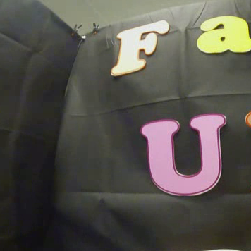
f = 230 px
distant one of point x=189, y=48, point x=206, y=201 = point x=189, y=48
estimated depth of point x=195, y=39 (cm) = 79.3
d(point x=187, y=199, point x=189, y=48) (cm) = 62.5
